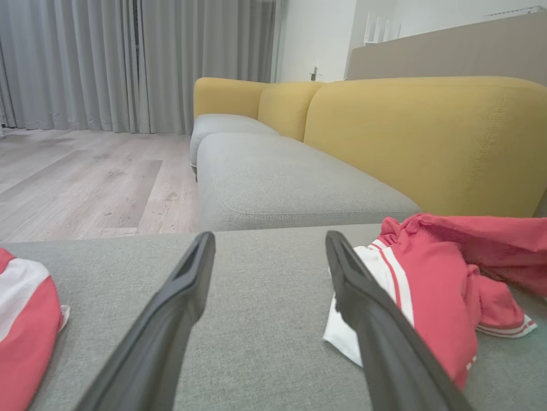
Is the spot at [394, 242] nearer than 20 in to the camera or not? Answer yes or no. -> Yes
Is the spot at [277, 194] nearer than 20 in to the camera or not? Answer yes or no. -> No
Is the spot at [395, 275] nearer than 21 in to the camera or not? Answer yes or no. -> Yes
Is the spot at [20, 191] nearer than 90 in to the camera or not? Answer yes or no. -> Yes
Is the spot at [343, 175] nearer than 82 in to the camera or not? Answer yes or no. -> Yes
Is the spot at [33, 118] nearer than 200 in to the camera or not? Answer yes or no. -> Yes
